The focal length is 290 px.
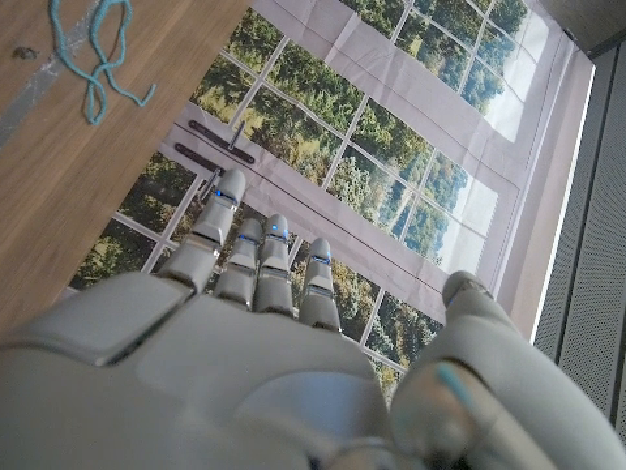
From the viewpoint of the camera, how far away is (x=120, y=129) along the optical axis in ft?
1.193

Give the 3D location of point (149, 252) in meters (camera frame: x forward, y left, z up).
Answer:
(0.470, 0.264, -0.027)

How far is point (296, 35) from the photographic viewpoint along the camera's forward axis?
615mm

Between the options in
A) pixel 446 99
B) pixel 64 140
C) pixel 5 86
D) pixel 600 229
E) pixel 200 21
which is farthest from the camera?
pixel 600 229

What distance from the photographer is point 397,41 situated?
2.258 feet

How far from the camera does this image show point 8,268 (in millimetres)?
293

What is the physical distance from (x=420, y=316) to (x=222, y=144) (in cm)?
50.5

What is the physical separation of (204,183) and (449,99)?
0.594 m

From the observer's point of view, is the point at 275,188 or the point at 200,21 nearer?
the point at 200,21

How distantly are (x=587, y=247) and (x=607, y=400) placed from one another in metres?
0.575

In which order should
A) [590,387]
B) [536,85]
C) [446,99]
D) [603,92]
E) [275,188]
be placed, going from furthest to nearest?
[603,92] → [590,387] → [536,85] → [446,99] → [275,188]

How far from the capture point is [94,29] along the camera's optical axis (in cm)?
25.0

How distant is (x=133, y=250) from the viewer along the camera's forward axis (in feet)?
1.523

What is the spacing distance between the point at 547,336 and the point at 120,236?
156.8cm

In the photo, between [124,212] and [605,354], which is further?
[605,354]

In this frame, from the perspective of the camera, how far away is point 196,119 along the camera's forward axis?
20.53 inches

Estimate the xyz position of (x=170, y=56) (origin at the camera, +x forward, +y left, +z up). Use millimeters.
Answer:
(392, 188, 216)

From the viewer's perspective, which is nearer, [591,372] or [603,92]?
[591,372]

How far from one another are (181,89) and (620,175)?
1.737 metres

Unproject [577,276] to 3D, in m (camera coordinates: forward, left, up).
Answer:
(1.228, -1.137, -0.165)

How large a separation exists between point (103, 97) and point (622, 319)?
160.1cm

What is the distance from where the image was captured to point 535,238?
28.56 inches

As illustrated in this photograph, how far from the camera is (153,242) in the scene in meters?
0.473
